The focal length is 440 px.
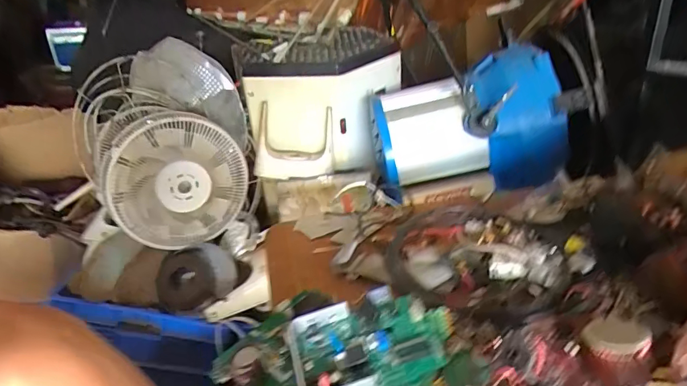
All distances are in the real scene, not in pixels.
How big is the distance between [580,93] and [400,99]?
399 millimetres

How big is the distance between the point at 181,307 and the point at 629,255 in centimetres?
98.4

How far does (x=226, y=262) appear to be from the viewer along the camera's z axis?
117.4 centimetres

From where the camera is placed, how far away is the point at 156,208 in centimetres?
117.8

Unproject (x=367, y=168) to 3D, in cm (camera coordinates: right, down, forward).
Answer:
(6.4, -6.7, 119.2)

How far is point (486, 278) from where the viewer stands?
590mm

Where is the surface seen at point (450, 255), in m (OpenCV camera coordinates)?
(0.145, 0.084, 0.597)

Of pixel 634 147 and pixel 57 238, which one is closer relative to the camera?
pixel 634 147

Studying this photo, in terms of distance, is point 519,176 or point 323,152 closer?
point 519,176

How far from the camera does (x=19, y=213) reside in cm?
142.6

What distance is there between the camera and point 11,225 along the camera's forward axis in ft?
4.531

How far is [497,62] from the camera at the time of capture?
1.065 metres

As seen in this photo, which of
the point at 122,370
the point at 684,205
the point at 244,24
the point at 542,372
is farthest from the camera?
the point at 244,24

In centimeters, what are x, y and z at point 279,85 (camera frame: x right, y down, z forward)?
(-17.0, -28.9, 118.0)

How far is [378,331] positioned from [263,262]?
744 mm

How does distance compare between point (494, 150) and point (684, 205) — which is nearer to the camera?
point (684, 205)

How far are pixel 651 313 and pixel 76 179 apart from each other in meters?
1.846

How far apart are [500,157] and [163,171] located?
0.833 meters

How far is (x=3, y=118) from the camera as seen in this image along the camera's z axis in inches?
68.19

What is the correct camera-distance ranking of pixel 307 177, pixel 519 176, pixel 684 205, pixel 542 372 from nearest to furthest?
pixel 542 372 → pixel 684 205 → pixel 519 176 → pixel 307 177

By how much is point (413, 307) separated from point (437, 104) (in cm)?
70.0

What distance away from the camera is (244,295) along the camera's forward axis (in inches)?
42.13

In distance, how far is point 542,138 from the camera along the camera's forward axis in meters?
1.011
